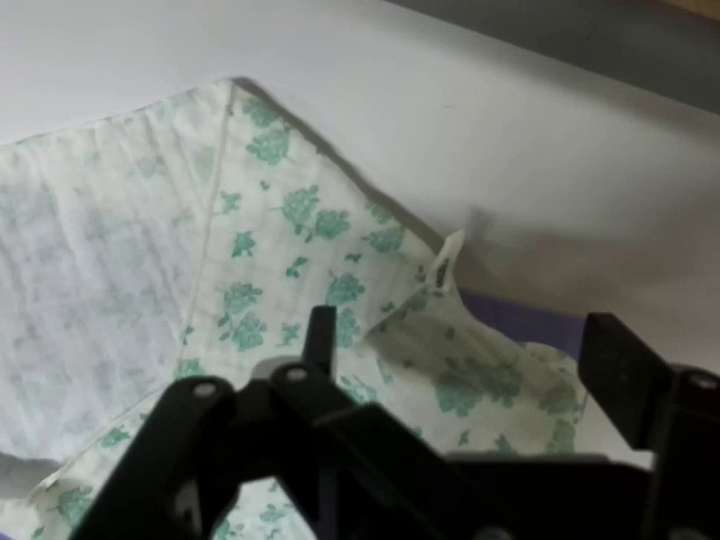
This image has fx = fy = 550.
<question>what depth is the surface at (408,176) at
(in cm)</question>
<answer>20.7 cm</answer>
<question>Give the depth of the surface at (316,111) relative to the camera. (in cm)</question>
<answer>20.2 cm</answer>
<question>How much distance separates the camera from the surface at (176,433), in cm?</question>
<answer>9.8 cm</answer>
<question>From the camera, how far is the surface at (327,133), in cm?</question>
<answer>20.4 cm</answer>
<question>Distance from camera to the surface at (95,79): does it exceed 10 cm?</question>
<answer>yes</answer>
